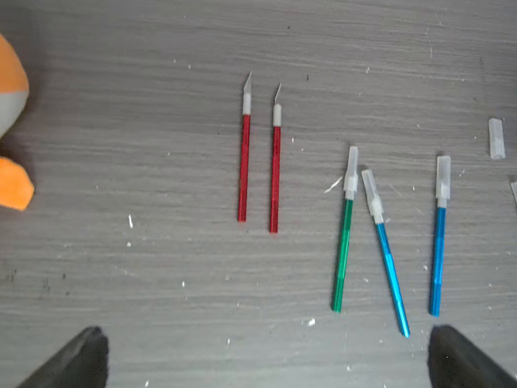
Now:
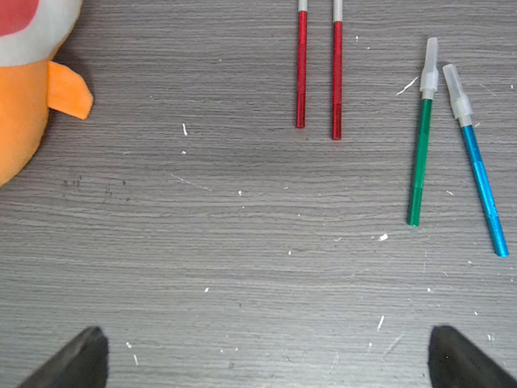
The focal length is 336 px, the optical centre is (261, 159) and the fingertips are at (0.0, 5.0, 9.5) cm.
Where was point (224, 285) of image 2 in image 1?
[164, 377]
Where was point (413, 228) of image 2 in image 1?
[336, 313]
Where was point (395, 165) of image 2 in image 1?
[322, 256]
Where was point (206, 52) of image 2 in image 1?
[155, 146]
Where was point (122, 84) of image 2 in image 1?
[66, 173]
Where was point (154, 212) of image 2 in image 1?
[96, 307]
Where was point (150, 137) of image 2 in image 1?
[94, 228]
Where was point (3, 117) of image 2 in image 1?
out of view
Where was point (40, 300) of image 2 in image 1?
out of view
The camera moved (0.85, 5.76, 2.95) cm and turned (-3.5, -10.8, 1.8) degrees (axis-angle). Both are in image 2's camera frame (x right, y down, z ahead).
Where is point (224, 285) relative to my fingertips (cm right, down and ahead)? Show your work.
In image 1: (164, 377)
Lens distortion: small, but non-square pixels can throw off triangulation
Estimated depth ≈ 25.4 cm
Right of the camera ≈ -2.8 cm
Down from the camera ≈ 8.9 cm
Offset = (right, down, depth) - fingertips = (-2.8, 8.9, 25.4) - (0.0, 5.0, 9.5) = (-2.8, 3.9, 15.9) cm
Between the fingers? no
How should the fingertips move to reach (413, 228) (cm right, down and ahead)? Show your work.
In image 1: (336, 313)
Lens distortion: small, but non-square pixels can throw off triangulation
Estimated depth ≈ 25.6 cm
Right of the camera ≈ 11.6 cm
Down from the camera ≈ 4.9 cm
Offset = (right, down, depth) - fingertips = (11.6, 4.9, 25.6) - (0.0, 5.0, 9.5) = (11.6, -0.1, 16.1) cm
Between the fingers? no
